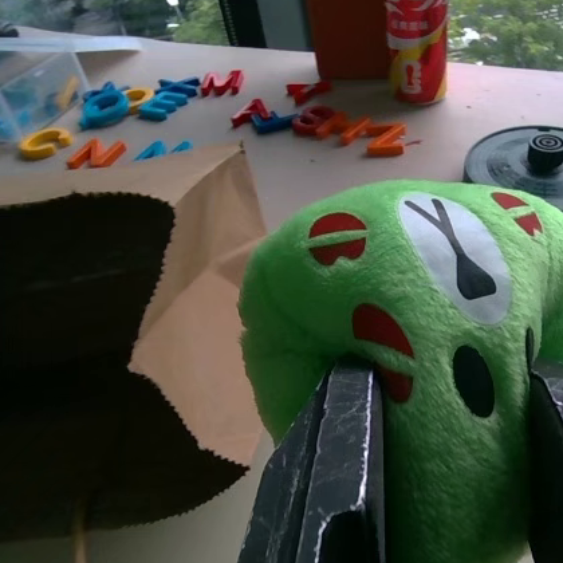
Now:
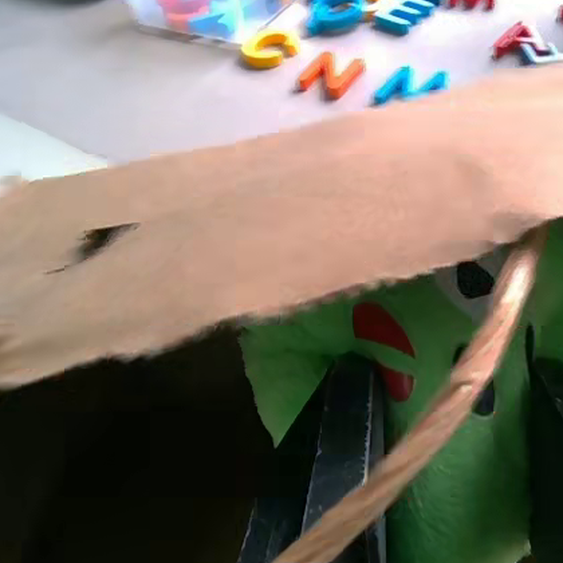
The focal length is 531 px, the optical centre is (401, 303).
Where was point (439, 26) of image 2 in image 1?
[192, 110]
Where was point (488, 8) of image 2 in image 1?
[234, 93]
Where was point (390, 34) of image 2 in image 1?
[152, 121]
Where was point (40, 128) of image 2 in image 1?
out of view
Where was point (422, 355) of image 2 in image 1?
moved
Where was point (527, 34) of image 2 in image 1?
[256, 107]
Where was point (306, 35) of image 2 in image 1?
[80, 130]
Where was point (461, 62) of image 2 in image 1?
[206, 133]
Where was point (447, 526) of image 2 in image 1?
moved
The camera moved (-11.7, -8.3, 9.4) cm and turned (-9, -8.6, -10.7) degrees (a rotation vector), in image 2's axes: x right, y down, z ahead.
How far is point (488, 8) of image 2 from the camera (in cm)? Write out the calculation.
Same point in image 1: (234, 93)
Lens distortion: small
Without the rotation = (234, 93) rotated by (9, 8.6, 10.7) degrees = (359, -24)
Disparity in x = 359 - 488 = -129 px
Pixels from centre = 359 - 401 = -42 px
Depth = (focal length * move right - pixels from centre * move ahead) / disparity = (531 * (-11.7) - (-42) * 9.4) / (-129) = (-6212.7 - (-394.8)) / (-129) = -5817.9 / (-129) = 45.1 cm
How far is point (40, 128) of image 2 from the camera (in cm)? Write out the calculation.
Same point in image 1: out of view, so can't triangulate
Depth ~ 34.0 cm
